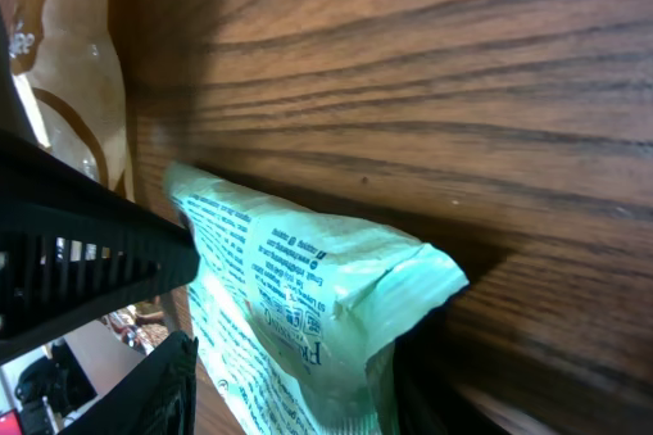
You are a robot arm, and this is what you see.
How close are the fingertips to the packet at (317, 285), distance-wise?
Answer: 20 mm.
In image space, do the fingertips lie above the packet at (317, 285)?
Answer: No.
